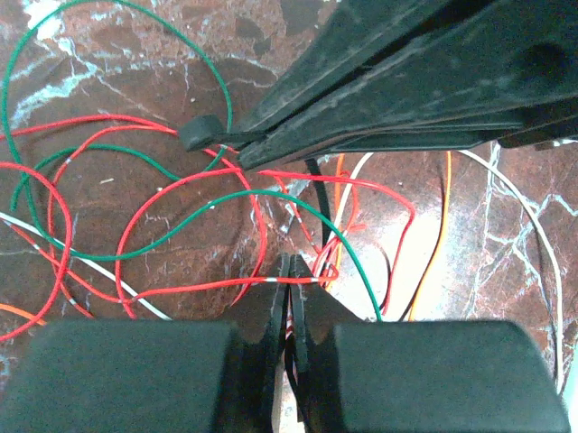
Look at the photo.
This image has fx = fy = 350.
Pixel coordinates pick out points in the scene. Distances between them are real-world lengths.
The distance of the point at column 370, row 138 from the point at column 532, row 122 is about 4 centimeters.
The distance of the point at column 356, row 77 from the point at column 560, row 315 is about 19 centimeters.
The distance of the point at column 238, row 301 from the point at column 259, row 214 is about 8 centimeters.
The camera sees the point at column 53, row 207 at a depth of 15 centimeters.
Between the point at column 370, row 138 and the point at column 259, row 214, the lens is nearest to the point at column 370, row 138.
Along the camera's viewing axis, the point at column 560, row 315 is 19 centimeters out.
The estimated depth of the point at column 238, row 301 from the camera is 9 centimeters.
